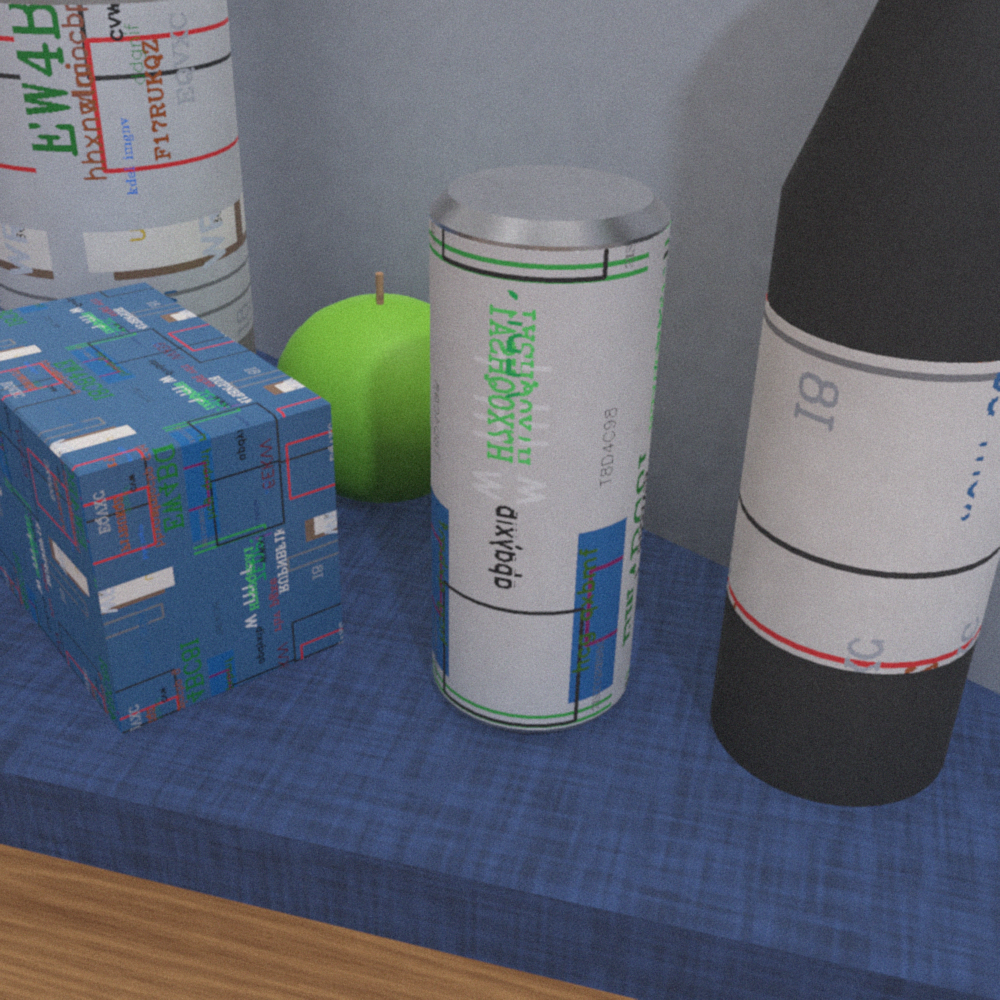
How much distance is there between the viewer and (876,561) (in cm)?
25.6

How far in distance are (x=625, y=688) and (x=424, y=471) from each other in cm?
10.5

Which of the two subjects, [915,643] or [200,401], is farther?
[200,401]

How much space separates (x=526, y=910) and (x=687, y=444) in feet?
0.527

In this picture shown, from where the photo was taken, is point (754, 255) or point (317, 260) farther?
point (317, 260)

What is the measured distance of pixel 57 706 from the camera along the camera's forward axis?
0.316 m

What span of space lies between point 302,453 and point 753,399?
0.370 ft

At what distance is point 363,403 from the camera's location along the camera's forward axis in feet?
1.216

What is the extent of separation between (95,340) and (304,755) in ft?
0.427

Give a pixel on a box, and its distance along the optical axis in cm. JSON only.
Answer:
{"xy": [162, 501], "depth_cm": 28.6}

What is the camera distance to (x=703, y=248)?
1.135 feet

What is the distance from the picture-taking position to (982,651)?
328mm

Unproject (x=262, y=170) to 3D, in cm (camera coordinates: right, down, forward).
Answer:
(-9.4, -13.1, 48.0)

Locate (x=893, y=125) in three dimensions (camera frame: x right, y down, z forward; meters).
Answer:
(0.073, -0.069, 0.224)

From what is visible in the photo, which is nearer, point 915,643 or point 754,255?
point 915,643

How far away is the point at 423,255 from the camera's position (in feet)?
1.414

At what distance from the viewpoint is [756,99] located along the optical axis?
0.318 m

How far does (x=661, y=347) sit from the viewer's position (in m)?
0.369
